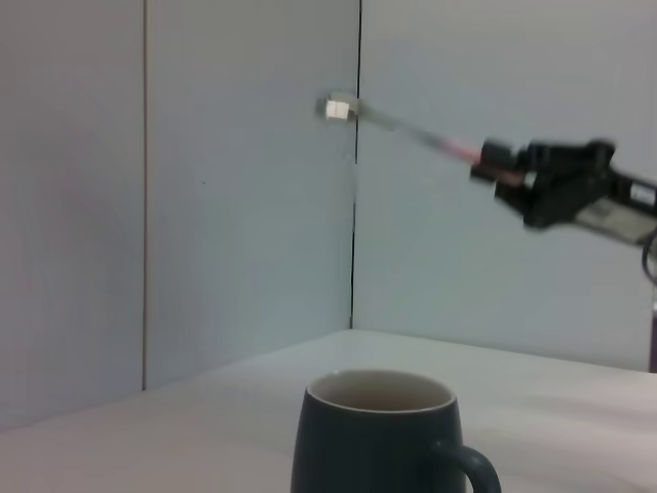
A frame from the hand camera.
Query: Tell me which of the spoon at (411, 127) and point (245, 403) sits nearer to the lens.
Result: point (245, 403)
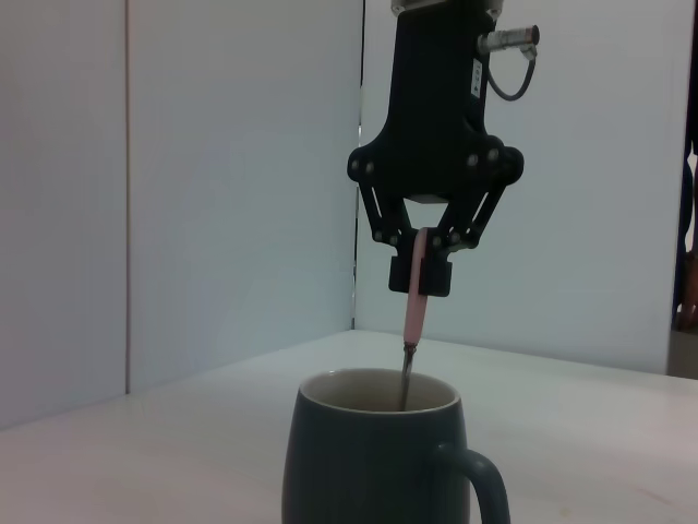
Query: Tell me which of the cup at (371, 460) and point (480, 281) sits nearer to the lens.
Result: cup at (371, 460)
